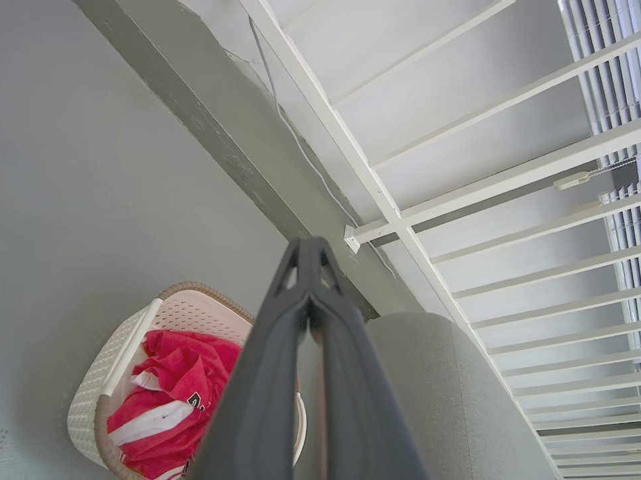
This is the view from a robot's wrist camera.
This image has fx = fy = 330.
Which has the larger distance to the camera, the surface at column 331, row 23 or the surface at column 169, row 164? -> surface at column 331, row 23
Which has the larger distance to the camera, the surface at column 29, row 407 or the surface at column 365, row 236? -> surface at column 365, row 236
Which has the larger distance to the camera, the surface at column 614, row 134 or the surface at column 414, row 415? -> surface at column 614, row 134
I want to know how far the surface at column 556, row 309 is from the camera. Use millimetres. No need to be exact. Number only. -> 1134
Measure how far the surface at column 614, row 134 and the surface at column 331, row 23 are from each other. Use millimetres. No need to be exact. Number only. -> 728
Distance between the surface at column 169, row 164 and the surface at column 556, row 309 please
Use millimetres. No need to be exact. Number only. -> 1259
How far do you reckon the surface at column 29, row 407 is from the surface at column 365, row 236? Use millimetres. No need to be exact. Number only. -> 855
